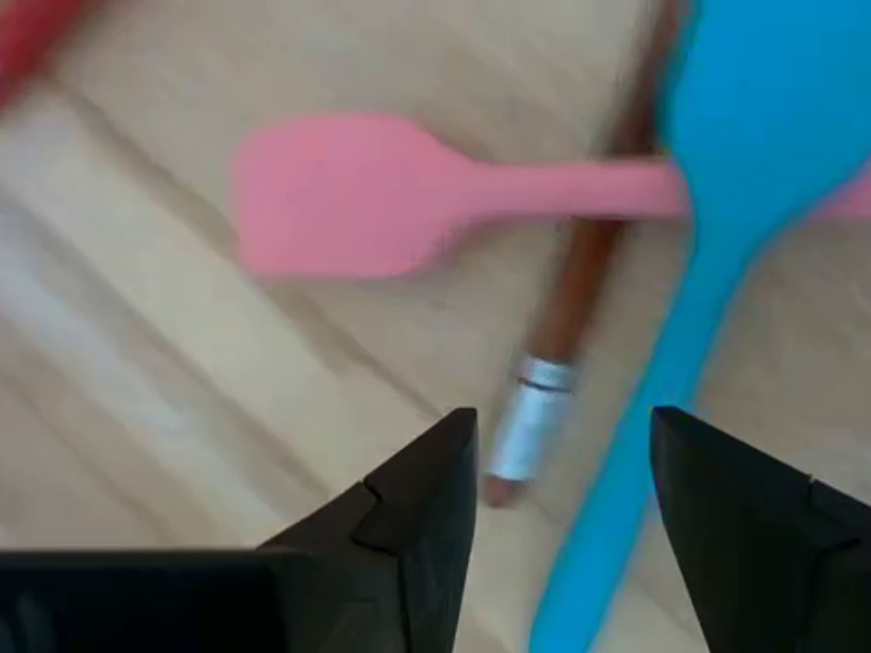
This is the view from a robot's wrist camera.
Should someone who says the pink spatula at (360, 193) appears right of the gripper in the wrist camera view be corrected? yes
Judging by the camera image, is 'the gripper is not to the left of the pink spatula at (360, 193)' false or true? true
